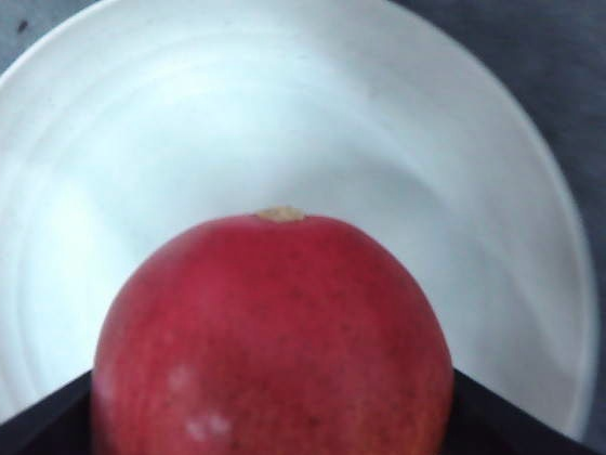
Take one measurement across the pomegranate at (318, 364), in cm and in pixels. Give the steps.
True span ≈ 7.1 cm
Endpoints: (94, 364), (450, 364)
Span in the image = 450 − 94 = 356 px
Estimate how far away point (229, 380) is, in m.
0.08
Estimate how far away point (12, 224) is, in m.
0.17
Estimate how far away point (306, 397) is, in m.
0.08
